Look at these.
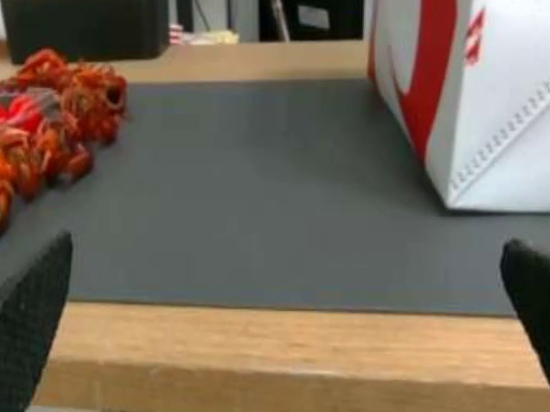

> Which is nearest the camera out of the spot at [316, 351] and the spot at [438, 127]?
Checking the spot at [316, 351] against the spot at [438, 127], the one with less depth is the spot at [316, 351].
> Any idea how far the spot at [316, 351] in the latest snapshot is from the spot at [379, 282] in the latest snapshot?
Straight-line distance, the spot at [316, 351] in the latest snapshot to the spot at [379, 282] in the latest snapshot: 6 cm.
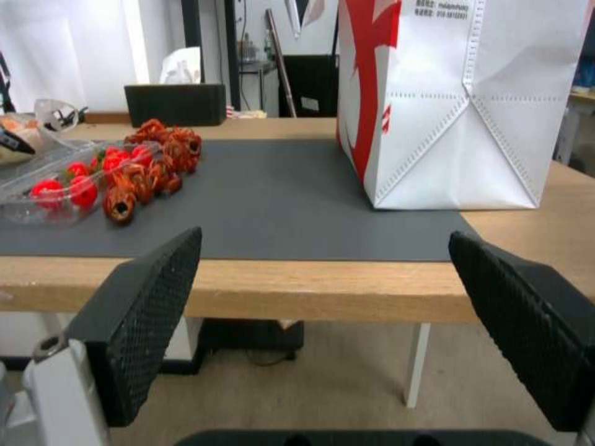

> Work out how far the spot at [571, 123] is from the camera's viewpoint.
In camera coordinates, the spot at [571, 123] has a depth of 117 cm.
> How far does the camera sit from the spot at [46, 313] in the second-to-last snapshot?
The spot at [46, 313] in the second-to-last snapshot sits 11 cm from the camera.
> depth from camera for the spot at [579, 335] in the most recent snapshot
From the lens, the spot at [579, 335] in the most recent snapshot is about 7 cm away.
